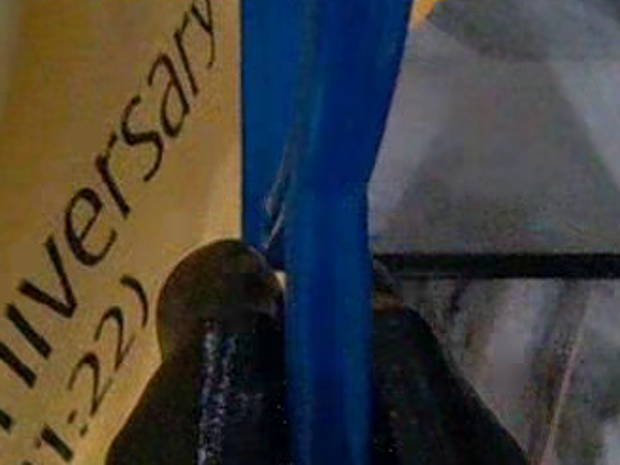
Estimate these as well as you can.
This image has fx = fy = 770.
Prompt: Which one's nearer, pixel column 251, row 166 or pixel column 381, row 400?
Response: Pixel column 381, row 400.

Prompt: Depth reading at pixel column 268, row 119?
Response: 108 mm.

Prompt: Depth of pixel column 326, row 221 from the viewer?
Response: 62 mm.

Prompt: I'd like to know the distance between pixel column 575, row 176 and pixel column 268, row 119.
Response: 854 mm.

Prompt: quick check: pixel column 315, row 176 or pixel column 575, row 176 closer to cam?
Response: Pixel column 315, row 176.

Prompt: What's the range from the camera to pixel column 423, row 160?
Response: 936 mm.

